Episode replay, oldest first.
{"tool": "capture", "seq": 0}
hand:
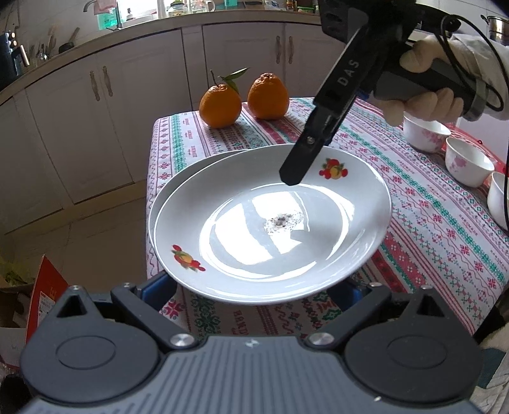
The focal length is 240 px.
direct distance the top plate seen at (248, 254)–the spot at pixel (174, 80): 96.3cm
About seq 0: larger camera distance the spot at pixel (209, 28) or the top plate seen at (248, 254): the spot at pixel (209, 28)
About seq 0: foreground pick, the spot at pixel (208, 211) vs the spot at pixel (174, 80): the spot at pixel (208, 211)
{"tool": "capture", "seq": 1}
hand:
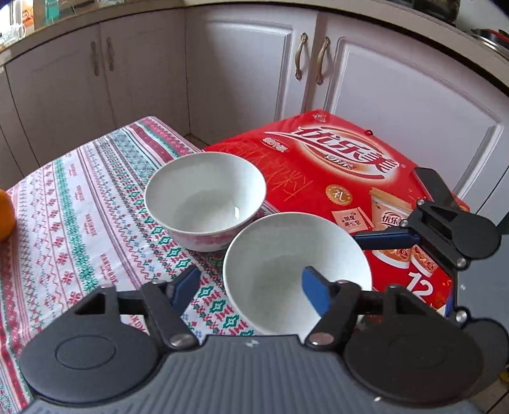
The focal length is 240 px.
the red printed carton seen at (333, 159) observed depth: 36.6cm
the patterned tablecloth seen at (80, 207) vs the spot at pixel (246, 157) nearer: the patterned tablecloth seen at (80, 207)
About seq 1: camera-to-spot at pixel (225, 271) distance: 15.6cm
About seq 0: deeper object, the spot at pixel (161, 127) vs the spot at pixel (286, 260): the spot at pixel (161, 127)
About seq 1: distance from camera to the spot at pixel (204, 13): 63.8cm
